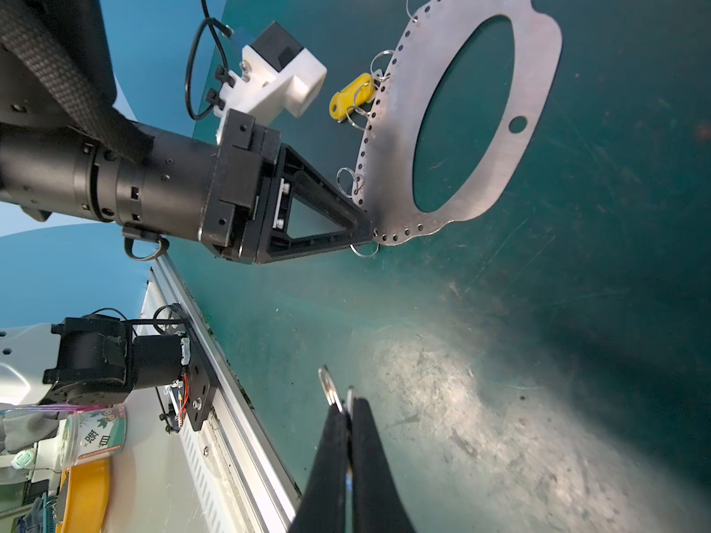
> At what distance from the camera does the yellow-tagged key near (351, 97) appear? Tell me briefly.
The camera is 9.4 inches from the yellow-tagged key near (351, 97).
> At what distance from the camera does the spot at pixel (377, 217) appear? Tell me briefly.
The camera is 8.6 inches from the spot at pixel (377, 217).
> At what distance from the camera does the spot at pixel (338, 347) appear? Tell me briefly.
The camera is 9.2 inches from the spot at pixel (338, 347).
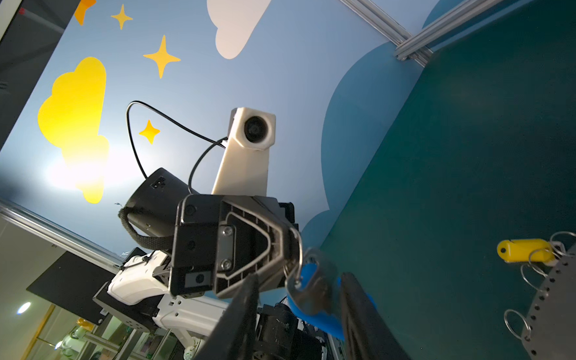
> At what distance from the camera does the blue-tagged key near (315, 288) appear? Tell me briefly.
The camera is 3.9 inches from the blue-tagged key near (315, 288).
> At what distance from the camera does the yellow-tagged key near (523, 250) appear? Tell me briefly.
The camera is 9.2 inches from the yellow-tagged key near (523, 250).
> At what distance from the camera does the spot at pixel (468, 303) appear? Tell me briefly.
The camera is 10.7 inches from the spot at pixel (468, 303).
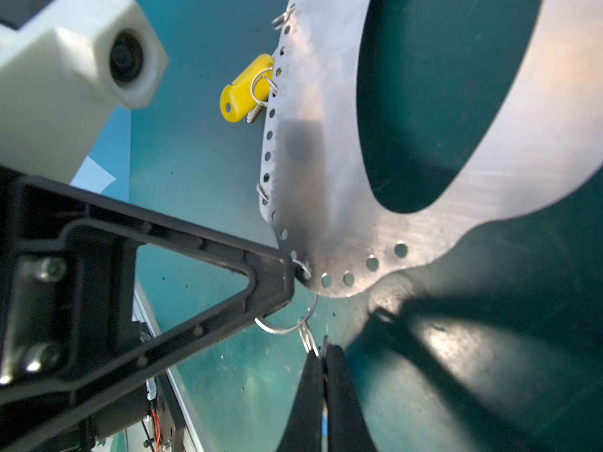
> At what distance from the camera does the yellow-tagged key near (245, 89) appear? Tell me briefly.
The camera is 6.0 inches from the yellow-tagged key near (245, 89).
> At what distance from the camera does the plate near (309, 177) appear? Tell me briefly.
The camera is 4.6 inches from the plate near (309, 177).
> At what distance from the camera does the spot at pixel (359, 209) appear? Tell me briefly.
The camera is 4.0 inches from the spot at pixel (359, 209).
